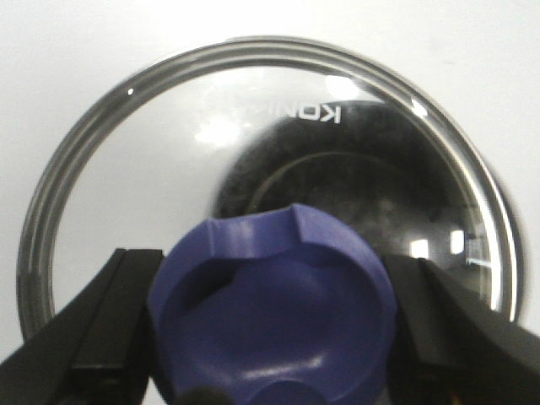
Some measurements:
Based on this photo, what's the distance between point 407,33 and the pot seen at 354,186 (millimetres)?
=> 140 mm.
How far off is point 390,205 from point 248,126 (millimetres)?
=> 107 mm.
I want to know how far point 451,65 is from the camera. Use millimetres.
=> 318 mm.
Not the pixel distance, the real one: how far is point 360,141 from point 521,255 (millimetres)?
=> 108 mm.
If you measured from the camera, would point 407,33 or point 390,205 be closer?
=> Point 390,205.
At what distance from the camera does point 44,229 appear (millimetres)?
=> 194 mm.
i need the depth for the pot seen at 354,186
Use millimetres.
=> 270 mm.
